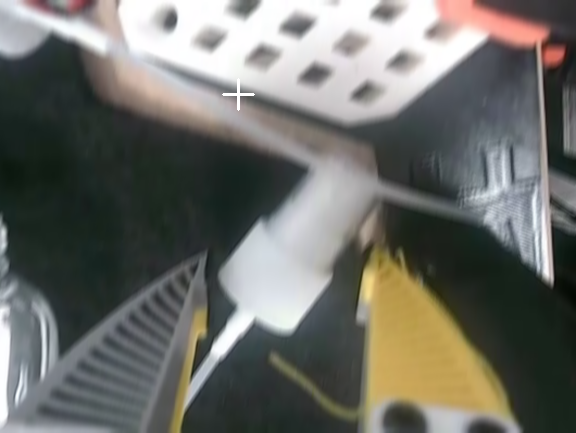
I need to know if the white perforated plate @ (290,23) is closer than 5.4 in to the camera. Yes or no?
Yes
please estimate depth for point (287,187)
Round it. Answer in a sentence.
It's about 5 in away.
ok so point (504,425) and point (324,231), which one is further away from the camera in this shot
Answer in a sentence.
I'd go with point (324,231).
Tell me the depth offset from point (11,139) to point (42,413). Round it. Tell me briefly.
Something like -2 in.
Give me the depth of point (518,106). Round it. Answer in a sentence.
The depth is 5 in.
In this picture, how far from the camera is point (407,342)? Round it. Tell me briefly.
Roughly 4 in.
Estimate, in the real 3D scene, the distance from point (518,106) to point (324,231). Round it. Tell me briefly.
Roughly 2 in in a straight line.
